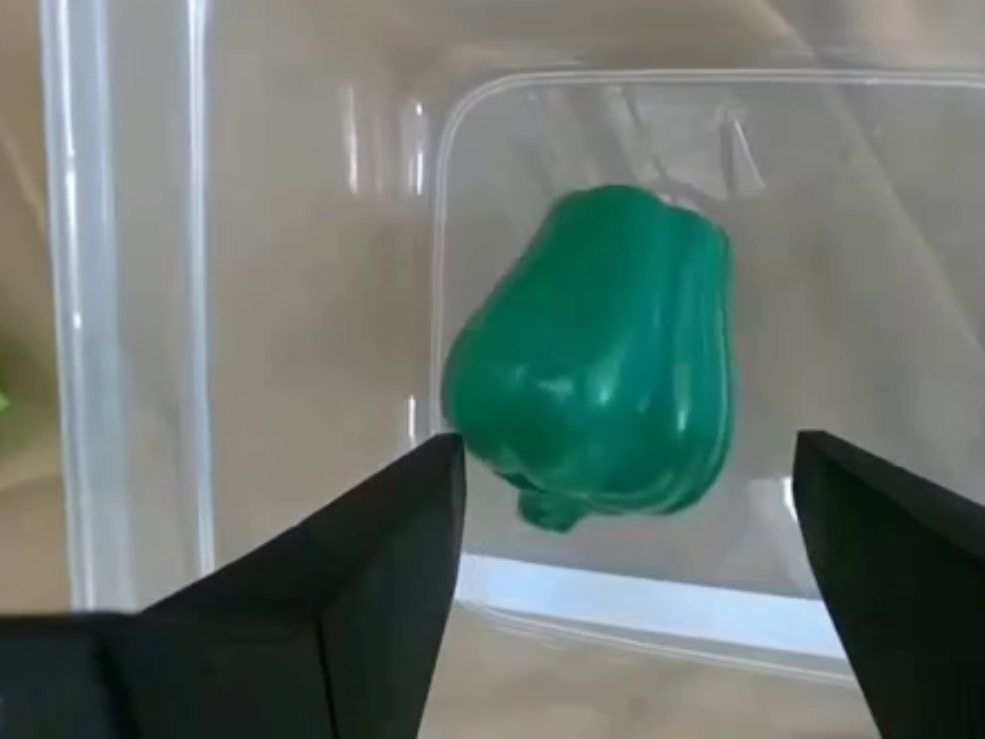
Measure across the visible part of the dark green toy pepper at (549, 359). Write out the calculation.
True size ≈ 4.8 cm
Opposite edges: (447, 359), (731, 359)
Size in the image = 731 − 447 = 284 px
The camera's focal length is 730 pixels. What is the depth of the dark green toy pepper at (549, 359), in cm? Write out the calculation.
Distance from the camera = focal length × true size ÷ size in the image = 730 × 4.8 ÷ 284 = 12.3 cm
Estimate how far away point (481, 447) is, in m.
0.12
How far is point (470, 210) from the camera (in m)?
0.15
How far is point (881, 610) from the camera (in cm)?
8.1
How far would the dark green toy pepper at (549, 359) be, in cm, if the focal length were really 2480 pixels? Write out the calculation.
Distance from the camera = focal length × true size ÷ size in the image = 2480 × 4.8 ÷ 284 = 41.9 cm
